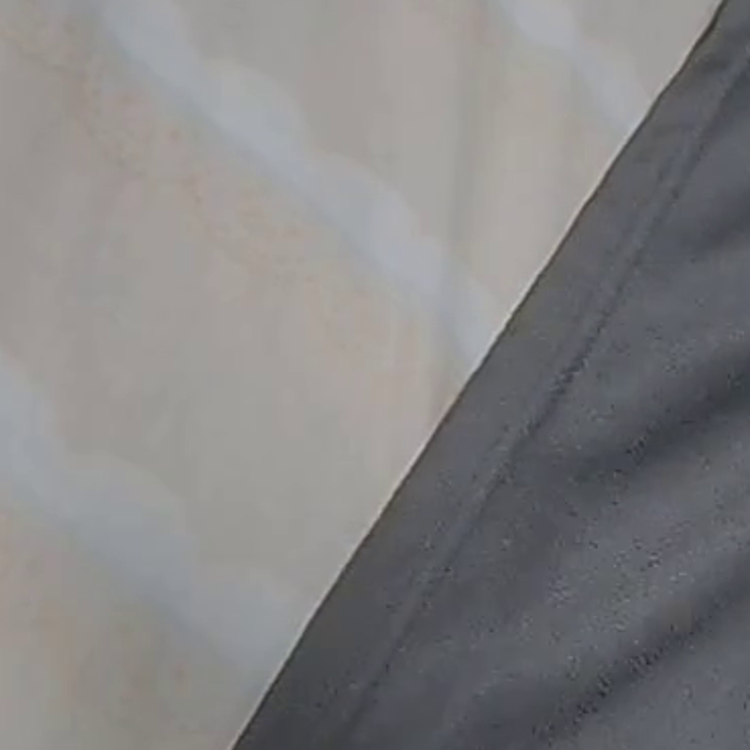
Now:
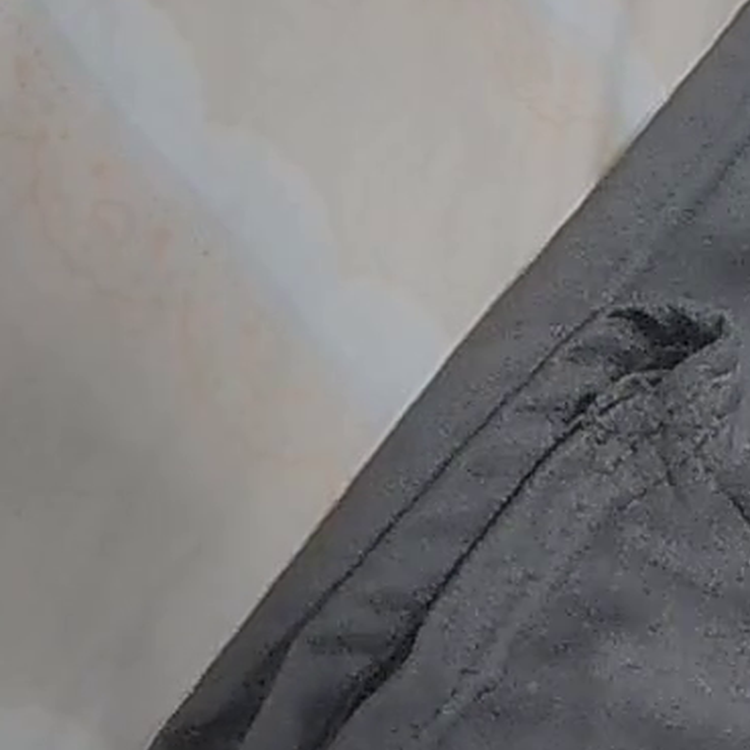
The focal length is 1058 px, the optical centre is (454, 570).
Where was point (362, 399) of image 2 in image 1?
[233, 671]
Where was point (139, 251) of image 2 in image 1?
[21, 580]
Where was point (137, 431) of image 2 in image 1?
[38, 733]
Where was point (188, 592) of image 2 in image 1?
out of view
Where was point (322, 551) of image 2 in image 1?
out of view
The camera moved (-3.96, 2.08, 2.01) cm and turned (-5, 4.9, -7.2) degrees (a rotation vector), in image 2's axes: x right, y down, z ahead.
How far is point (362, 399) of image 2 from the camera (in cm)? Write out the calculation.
Same point in image 1: (233, 671)
Lens distortion: small
Corrected for the turn = (233, 671) rotated by (5, -4.9, 7.2) degrees = (132, 545)
Disparity in x = 132 - 362 = -230 px
Pixels from centre = 132 - 454 = -322 px
Depth = (focal length · move right - pixels from centre · move ahead) / disparity = (1058 · (-3.96) - (-322) · 2.01) / (-230) = (-4189.68 - (-647.22)) / (-230) = -3542.46 / (-230) = 15.4 cm
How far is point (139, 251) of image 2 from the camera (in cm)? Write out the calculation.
Same point in image 1: (21, 580)
Lens distortion: too large to triangulate
Depth ≈ 13.4 cm
